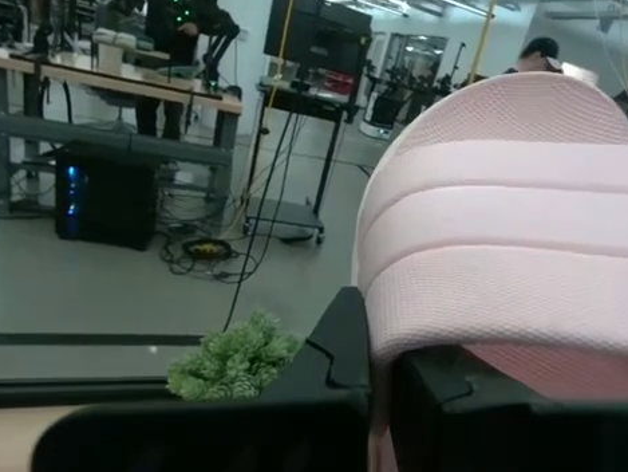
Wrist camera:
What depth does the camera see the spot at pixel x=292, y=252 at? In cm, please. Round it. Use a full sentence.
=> Along the camera's viewing axis, the spot at pixel x=292, y=252 is 288cm out.
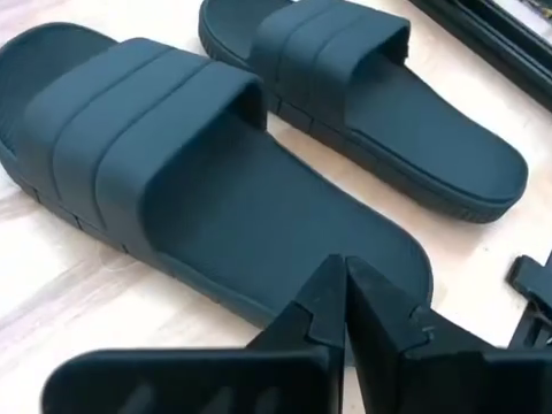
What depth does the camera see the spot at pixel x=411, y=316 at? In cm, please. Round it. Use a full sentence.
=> Along the camera's viewing axis, the spot at pixel x=411, y=316 is 7cm out.
